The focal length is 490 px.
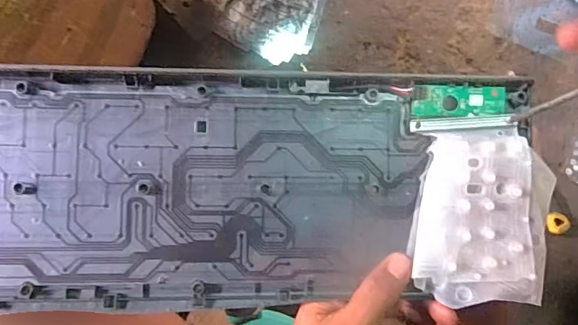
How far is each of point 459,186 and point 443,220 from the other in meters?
0.03

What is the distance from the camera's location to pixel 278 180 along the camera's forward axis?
0.32 meters

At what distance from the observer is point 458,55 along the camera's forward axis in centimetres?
81.1

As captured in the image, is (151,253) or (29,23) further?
(29,23)

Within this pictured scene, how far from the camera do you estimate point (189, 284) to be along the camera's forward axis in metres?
0.32

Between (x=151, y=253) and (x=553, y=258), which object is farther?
(x=553, y=258)

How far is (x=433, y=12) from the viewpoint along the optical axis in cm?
82.4

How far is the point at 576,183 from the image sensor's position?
79.2 cm

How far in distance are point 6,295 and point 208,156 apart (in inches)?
5.82

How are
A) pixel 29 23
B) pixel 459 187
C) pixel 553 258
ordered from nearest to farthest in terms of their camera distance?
pixel 459 187 < pixel 29 23 < pixel 553 258

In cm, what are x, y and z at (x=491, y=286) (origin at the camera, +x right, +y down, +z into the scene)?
(13.2, 8.0, 30.4)

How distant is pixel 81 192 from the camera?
321 millimetres

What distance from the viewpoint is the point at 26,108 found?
1.067 feet

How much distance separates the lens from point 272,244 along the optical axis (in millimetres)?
320

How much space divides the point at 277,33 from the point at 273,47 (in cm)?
2.5

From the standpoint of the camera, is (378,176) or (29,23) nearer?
(378,176)

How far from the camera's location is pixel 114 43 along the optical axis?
0.63m

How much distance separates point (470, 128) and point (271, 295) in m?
0.17

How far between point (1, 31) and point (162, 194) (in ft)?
0.79

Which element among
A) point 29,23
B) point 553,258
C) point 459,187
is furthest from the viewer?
point 553,258

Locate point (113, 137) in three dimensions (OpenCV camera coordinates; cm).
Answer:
(-11.0, -1.6, 32.4)

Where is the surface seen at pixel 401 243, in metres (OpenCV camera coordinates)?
(0.077, 0.055, 0.322)

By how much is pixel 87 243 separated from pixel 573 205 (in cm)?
77.7
